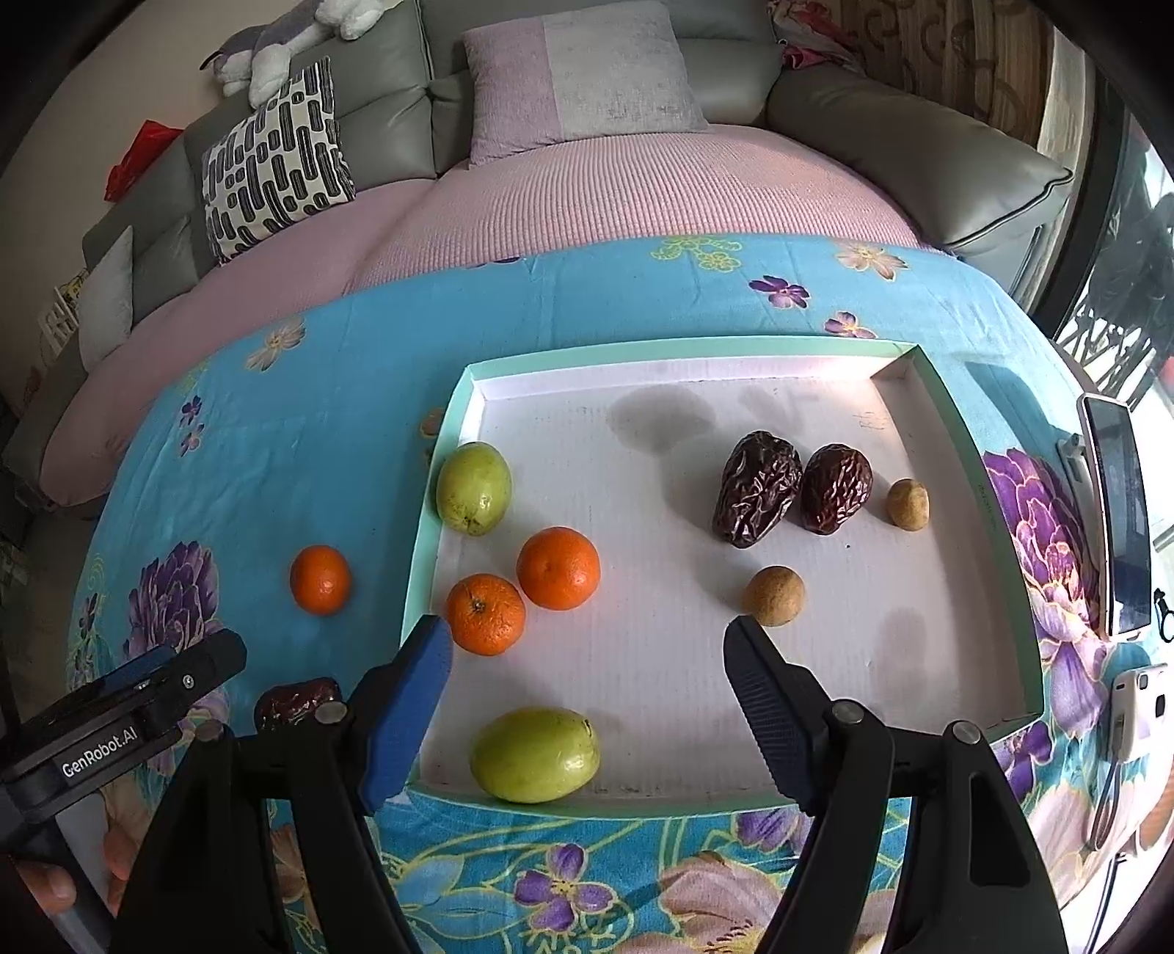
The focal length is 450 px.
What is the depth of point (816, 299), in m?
0.289
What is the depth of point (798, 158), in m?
0.436
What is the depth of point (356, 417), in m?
0.297
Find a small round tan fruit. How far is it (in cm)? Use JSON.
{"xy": [776, 594], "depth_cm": 16.8}
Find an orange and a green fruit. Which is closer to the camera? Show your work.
Orange: at (556, 561), depth ≈ 18.2 cm
Green fruit: at (532, 756), depth ≈ 14.0 cm
Comparison: 14.0 < 18.2
Closer: green fruit
